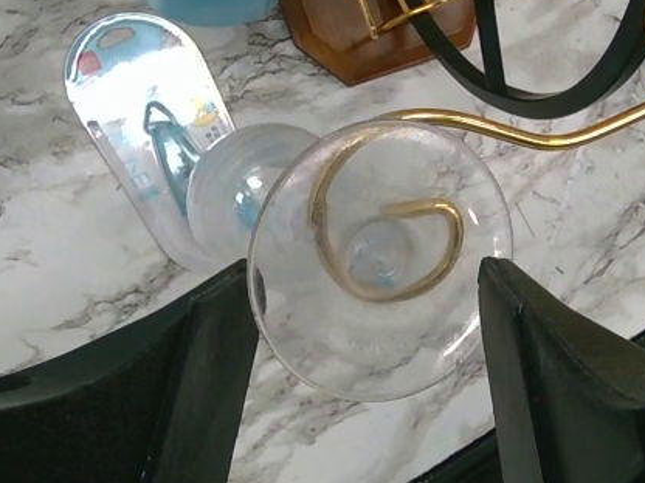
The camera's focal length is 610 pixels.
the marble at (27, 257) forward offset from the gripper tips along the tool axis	12 cm
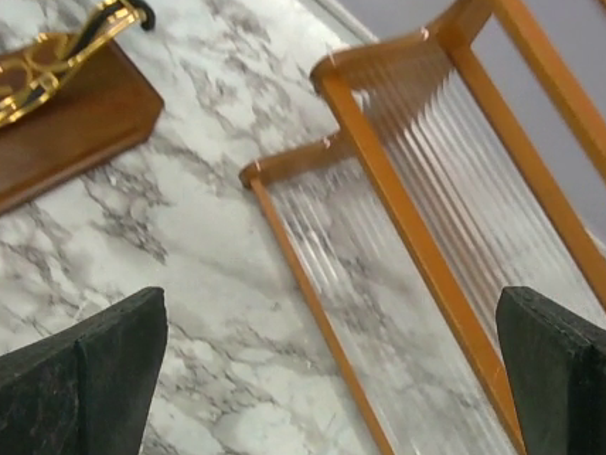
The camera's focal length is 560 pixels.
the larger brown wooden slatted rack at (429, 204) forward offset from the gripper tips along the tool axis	31 cm
